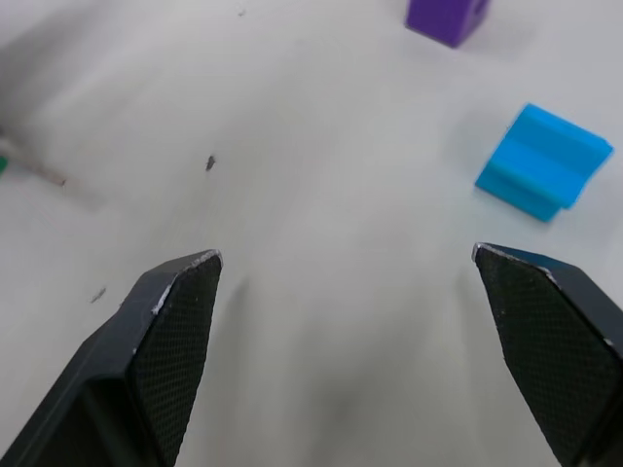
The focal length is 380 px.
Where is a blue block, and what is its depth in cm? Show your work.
Pixel: (544, 175)
Opposite edges: (519, 208), (569, 122)
Apparent span = √((569 − 519)² + (208 − 122)²) = 99 px
Actual span ≈ 3.1 cm
Distance from the camera = focal length × actual span / apparent span = 380 × 3.1 / 99 = 11.9 cm
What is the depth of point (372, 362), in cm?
11.4
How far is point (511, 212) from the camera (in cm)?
13.7
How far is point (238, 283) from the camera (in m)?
0.128
